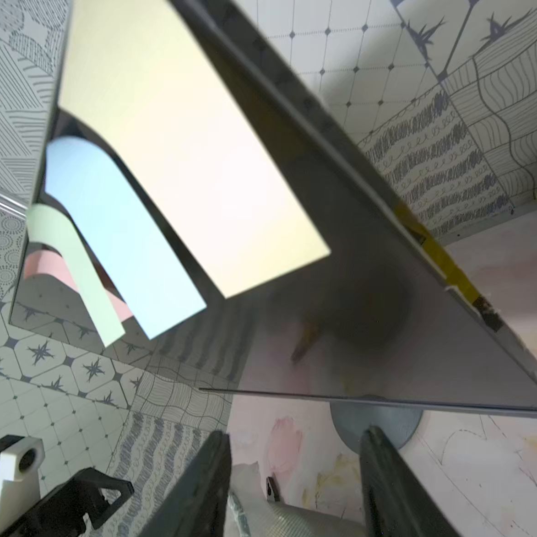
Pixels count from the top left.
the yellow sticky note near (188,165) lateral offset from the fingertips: left by 3.0 centimeters
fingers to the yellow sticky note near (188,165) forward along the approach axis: 2.8 centimeters
